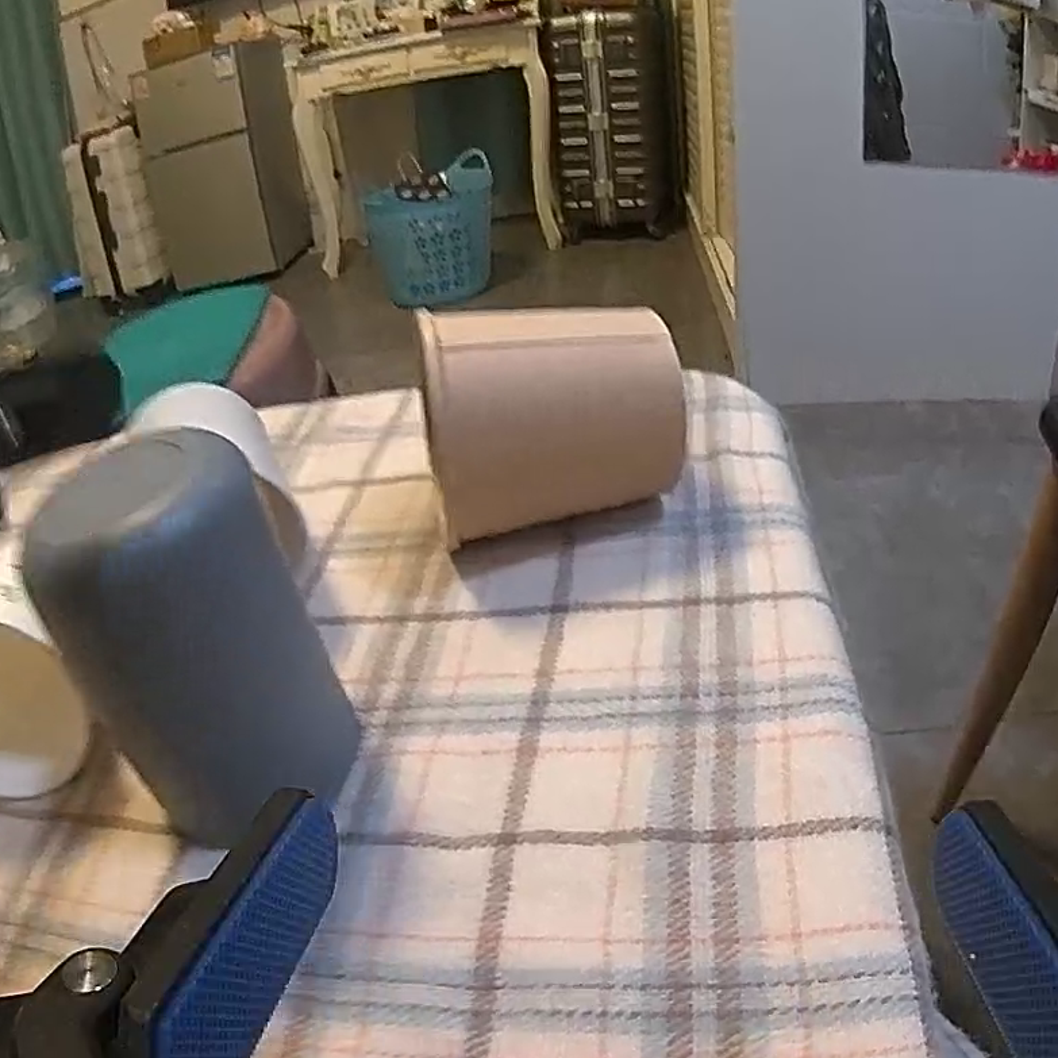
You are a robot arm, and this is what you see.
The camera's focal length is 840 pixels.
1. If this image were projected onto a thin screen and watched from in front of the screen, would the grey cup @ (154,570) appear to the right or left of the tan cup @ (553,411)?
left
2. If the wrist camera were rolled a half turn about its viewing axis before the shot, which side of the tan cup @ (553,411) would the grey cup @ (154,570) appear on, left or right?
right
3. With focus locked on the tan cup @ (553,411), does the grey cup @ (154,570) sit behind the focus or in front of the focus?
in front of the focus
